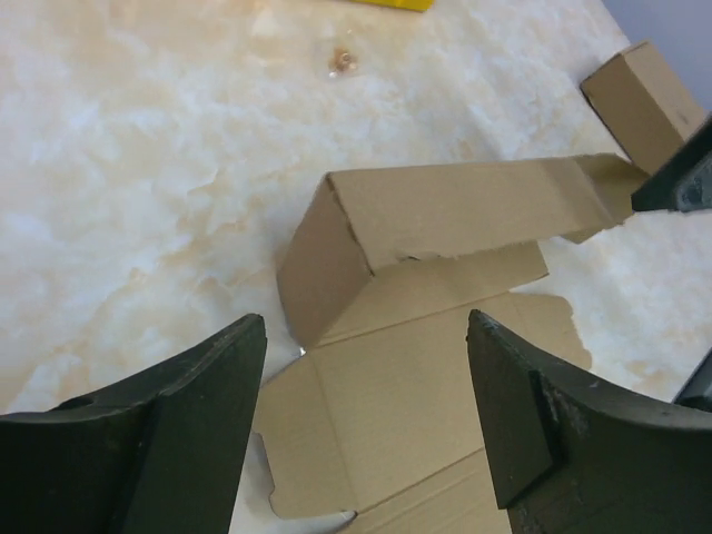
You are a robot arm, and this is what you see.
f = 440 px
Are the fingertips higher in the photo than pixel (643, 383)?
yes
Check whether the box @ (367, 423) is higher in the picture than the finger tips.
no
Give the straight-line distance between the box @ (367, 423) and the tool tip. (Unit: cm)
12.3 centimeters
